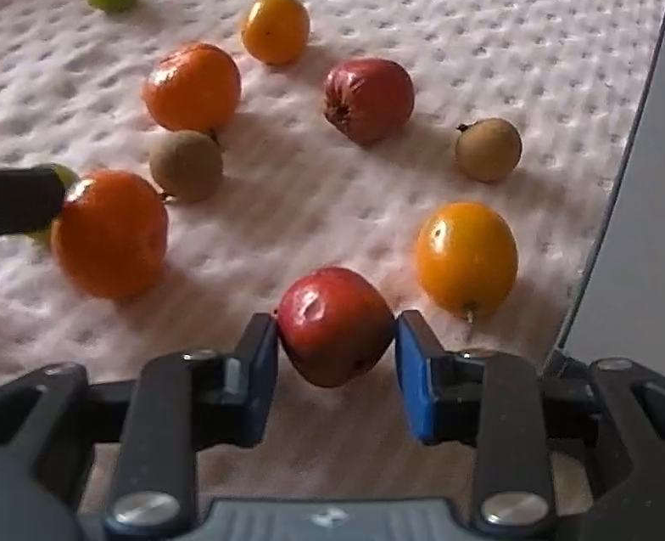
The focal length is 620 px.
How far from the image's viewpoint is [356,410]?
0.577ft

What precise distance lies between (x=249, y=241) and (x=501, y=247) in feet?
0.279

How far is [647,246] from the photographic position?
0.691ft

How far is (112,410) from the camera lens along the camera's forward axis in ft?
0.301

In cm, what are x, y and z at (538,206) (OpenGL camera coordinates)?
(7.7, 2.2, -22.7)

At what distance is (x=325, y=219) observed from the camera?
222 millimetres

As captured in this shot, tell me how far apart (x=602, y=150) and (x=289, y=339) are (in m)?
0.173

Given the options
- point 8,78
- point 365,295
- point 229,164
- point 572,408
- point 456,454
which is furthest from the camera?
point 8,78

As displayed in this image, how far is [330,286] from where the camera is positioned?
0.146 m

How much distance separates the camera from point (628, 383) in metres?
0.085

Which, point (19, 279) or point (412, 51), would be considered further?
point (412, 51)

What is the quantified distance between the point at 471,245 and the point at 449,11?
191 mm

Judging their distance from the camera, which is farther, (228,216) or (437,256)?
(228,216)

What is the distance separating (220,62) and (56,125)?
8.2 centimetres

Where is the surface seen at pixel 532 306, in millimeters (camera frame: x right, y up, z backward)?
(65, -13, -199)

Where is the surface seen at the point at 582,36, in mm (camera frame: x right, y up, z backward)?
(137, 123, -306)

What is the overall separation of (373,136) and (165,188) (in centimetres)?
8.2

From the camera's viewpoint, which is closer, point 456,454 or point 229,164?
point 456,454

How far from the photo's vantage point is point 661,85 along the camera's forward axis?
27.0 cm

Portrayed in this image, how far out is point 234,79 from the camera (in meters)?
0.238

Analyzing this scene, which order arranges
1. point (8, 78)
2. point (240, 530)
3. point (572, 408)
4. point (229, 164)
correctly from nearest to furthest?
point (240, 530) → point (572, 408) → point (229, 164) → point (8, 78)

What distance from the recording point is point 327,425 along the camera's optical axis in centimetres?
17.3
